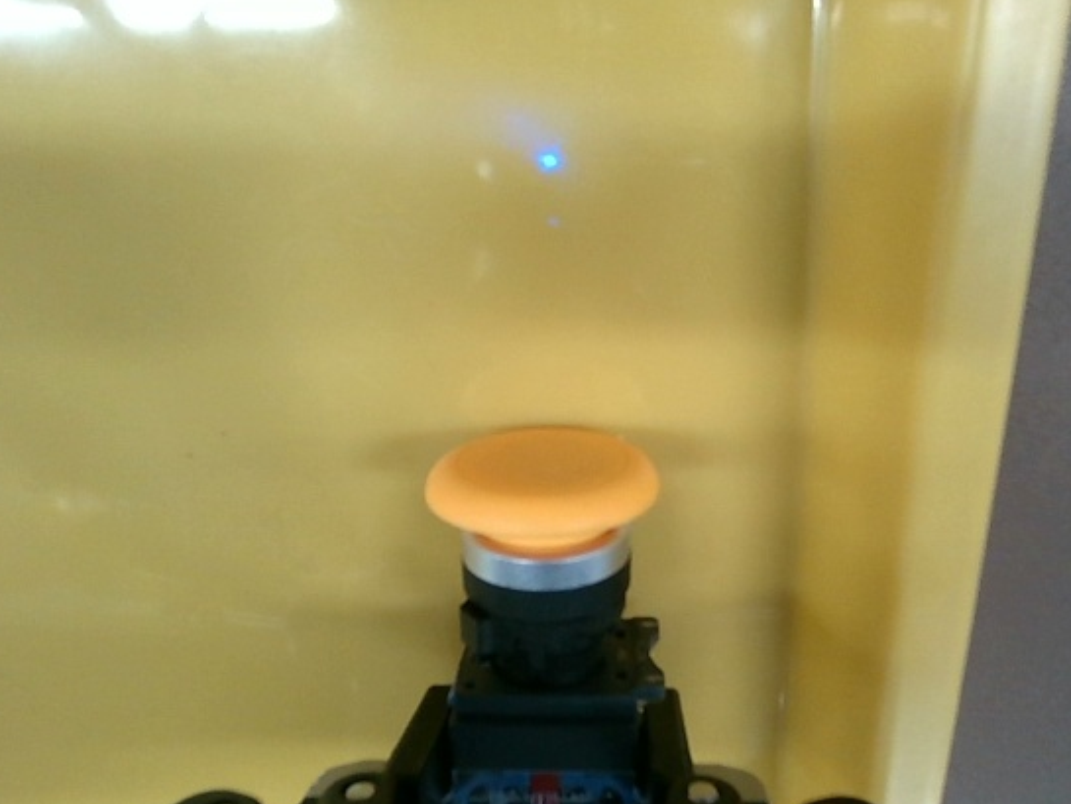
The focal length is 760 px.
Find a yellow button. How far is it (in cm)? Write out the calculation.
Position in the image: (547, 490)
Edges: (425, 491), (657, 491)
Apparent size = 657 - 425 = 232 px
Real size: about 3.9 cm
Distance = focal length * real size / apparent size = 760 * 3.9 / 232 = 12.8 cm
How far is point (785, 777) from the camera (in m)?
0.181
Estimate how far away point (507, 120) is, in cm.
12.5
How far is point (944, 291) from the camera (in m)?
0.117
